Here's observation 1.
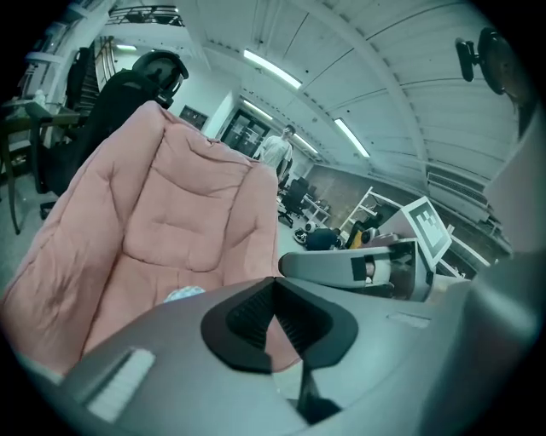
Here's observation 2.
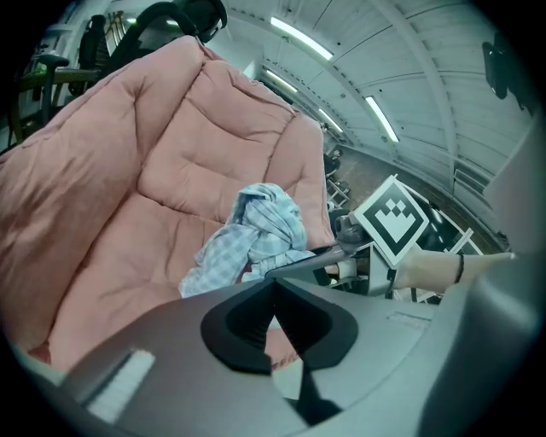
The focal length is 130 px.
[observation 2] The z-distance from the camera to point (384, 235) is 94 millimetres.
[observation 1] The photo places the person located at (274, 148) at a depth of 2244 millimetres.
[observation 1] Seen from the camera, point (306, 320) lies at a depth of 67 millimetres.
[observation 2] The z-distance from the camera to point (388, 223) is 95 millimetres.
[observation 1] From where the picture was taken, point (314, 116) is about 3075 millimetres away.
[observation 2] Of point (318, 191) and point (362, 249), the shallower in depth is point (362, 249).
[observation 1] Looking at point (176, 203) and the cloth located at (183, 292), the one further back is point (176, 203).
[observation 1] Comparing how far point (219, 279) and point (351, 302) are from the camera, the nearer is point (351, 302).
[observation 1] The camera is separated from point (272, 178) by 576 millimetres.
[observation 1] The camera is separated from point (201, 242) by 441 millimetres.
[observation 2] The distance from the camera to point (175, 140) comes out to 267 millimetres.
